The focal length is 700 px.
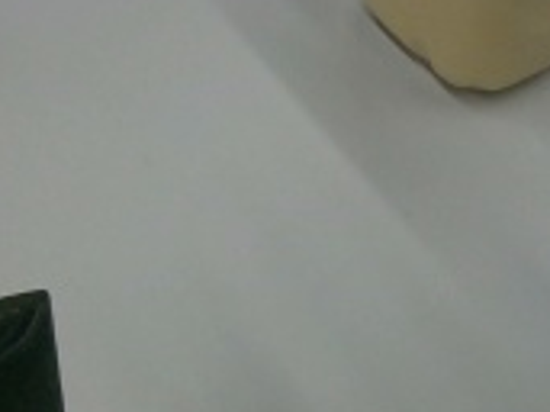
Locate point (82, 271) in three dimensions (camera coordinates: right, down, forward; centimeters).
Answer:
(-6.0, 2.1, 22.4)

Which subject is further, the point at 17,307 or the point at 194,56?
the point at 194,56

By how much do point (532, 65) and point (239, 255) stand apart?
0.405 feet

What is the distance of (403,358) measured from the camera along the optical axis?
0.647ft

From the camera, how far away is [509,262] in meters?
0.21

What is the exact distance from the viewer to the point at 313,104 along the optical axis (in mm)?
260

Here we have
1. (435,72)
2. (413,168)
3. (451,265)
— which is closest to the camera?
(451,265)

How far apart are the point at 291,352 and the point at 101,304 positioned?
6.1 centimetres

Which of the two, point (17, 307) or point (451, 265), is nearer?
point (17, 307)

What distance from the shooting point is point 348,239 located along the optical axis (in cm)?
22.4

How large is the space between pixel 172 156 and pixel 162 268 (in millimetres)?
46

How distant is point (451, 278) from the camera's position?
0.21 meters

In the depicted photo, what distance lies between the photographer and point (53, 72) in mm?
280

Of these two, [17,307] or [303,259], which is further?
[303,259]

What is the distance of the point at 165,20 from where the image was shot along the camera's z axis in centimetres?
29.4

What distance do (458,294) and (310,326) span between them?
46 mm

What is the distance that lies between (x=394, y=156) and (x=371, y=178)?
0.042 ft

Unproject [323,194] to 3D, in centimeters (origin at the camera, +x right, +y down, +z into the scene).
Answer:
(1.7, -0.3, 23.5)

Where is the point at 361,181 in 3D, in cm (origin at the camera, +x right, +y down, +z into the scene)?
(3.0, -0.8, 23.7)

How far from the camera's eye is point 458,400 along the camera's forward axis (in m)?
0.19

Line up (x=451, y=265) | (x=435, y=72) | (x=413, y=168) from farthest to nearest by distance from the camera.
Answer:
(x=435, y=72)
(x=413, y=168)
(x=451, y=265)

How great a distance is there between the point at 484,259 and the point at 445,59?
0.243 ft

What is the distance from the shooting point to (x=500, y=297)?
206 mm
